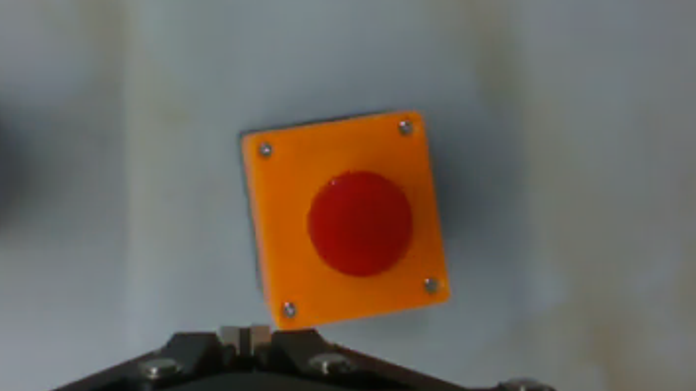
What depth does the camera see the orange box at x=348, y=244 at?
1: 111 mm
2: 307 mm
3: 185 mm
2: 307 mm
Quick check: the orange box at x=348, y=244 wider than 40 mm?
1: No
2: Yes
2: Yes
